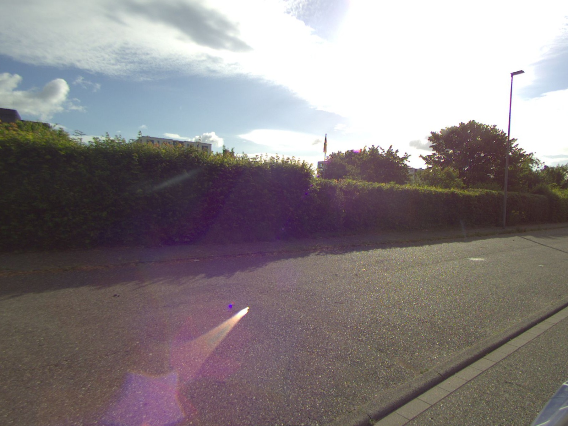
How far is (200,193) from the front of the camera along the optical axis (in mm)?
8964

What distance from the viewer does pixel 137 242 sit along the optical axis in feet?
26.9

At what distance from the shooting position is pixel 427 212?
16.0 metres

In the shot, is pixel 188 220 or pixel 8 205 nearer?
pixel 8 205

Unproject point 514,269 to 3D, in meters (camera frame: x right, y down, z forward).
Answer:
(5.24, 1.23, 7.90)

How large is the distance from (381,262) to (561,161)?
45799mm

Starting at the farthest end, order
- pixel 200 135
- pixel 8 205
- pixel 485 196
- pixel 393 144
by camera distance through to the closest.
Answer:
pixel 393 144
pixel 485 196
pixel 200 135
pixel 8 205

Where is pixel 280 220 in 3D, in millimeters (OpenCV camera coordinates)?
(-98, 207, 10566)

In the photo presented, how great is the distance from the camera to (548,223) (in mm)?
23825

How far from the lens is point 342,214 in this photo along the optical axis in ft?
44.5

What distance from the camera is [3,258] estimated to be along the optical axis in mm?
6181

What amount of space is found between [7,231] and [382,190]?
1154cm

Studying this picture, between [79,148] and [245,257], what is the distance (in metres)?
4.11

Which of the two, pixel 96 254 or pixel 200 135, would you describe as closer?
pixel 96 254

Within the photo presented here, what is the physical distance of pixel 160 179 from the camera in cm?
835

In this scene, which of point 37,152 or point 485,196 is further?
point 485,196

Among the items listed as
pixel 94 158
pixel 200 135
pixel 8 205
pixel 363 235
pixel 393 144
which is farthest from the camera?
pixel 393 144

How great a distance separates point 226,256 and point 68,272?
2.99 m

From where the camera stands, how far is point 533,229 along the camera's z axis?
19.3 metres

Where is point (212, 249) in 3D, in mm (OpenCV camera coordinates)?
(-1597, 790, 7892)

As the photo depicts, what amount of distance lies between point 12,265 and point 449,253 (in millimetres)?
9890

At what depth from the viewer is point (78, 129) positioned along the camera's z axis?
286 inches

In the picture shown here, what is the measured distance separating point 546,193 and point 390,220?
1975 cm
